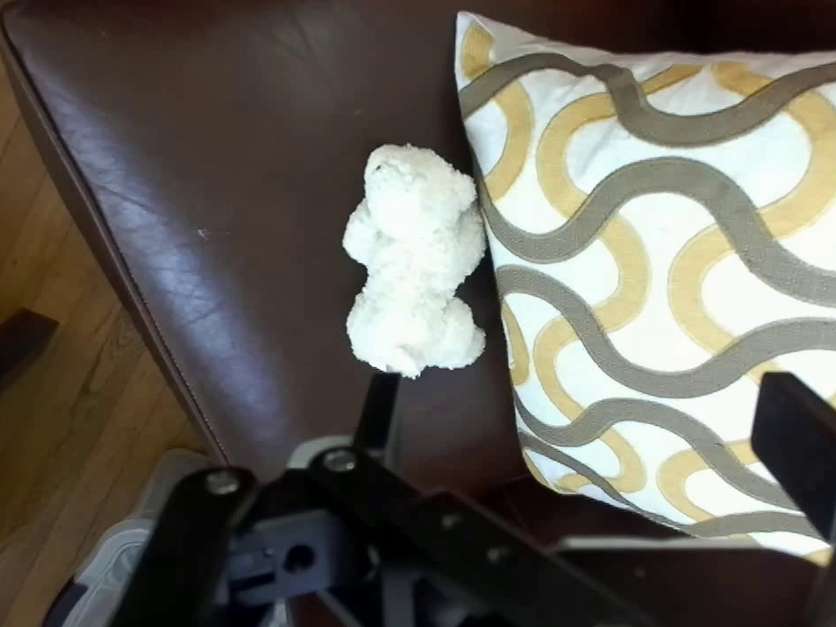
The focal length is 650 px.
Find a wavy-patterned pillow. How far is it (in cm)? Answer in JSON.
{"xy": [722, 276], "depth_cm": 39.0}
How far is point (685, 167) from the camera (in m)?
0.391
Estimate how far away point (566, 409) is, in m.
0.499
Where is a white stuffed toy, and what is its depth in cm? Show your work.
Location: (415, 261)
Opposite edges: (414, 146), (414, 377)
Apparent size = 377 - 146 = 231 px
Physical size ≈ 16.5 cm
Distance from the camera = focal length · physical size / apparent size = 650 · 16.5 / 231 = 46.4 cm
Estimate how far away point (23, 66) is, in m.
0.449
